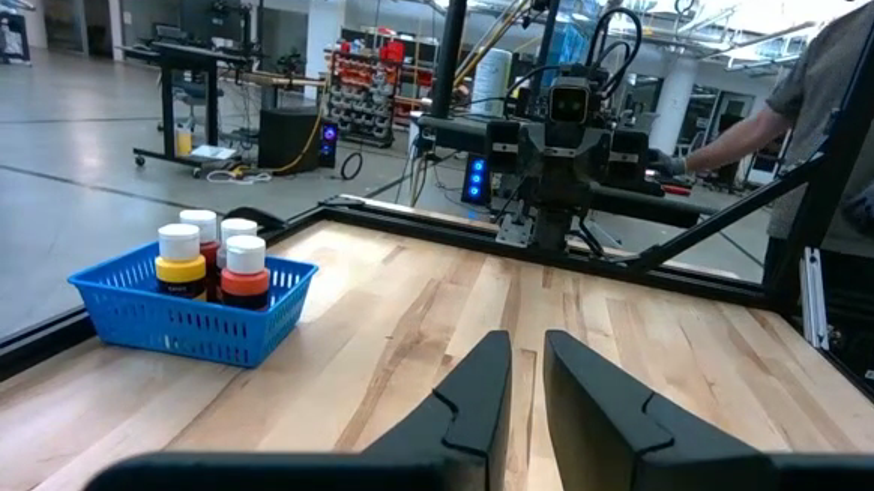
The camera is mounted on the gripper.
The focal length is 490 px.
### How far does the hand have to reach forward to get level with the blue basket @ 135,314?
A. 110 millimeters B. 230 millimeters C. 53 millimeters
B

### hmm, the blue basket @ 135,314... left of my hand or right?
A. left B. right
A

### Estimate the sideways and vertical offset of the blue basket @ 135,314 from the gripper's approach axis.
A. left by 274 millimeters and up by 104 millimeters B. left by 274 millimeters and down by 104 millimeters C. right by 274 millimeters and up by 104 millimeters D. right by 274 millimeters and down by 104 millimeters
B

